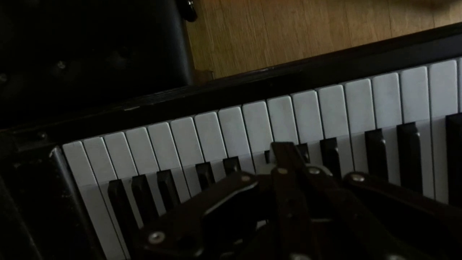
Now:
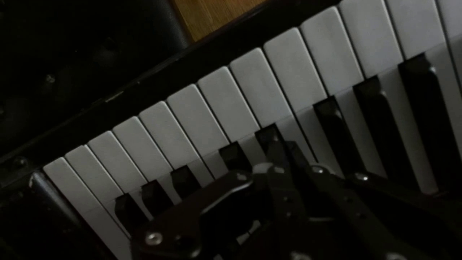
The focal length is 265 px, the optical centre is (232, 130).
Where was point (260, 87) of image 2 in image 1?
[234, 131]
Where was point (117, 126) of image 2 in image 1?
[129, 131]
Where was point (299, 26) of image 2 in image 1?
[267, 101]
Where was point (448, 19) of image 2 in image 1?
[352, 123]
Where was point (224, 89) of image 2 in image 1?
[210, 126]
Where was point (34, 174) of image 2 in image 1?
[55, 148]
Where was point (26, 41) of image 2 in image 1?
[50, 28]
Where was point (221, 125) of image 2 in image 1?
[201, 149]
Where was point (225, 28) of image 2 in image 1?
[222, 87]
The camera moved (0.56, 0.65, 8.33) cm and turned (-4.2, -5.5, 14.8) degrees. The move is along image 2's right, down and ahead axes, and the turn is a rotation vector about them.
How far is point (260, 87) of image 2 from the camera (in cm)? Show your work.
In image 1: (234, 131)
Lens distortion: small
Corrected for the turn = (234, 131) rotated by (4.2, 5.5, -14.8) degrees = (257, 108)
Parallax in y = 108 − 87 = 21 px
Pixels from centre = 108 − 130 = -22 px
Depth = (focal length × move down − pixels from centre × move ahead) / parallax = (265 × 0.65 − (-22) × 8.33) / 21 = (172.25 − (-183.26)) / 21 = 355.51 / 21 = 16.9 cm
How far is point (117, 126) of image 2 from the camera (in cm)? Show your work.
In image 1: (129, 131)
Lens distortion: small
Corrected for the turn = (129, 131) rotated by (4.2, 5.5, -14.8) degrees = (158, 134)
Parallax in x = 158 − 117 = 41 px
Pixels from centre = 158 − 232 = -74 px
Depth = (focal length × move right − pixels from centre × move ahead) / parallax = (265 × 0.56 − (-74) × 8.33) / 41 = (148.4 − (-616.42)) / 41 = 764.82 / 41 = 18.7 cm
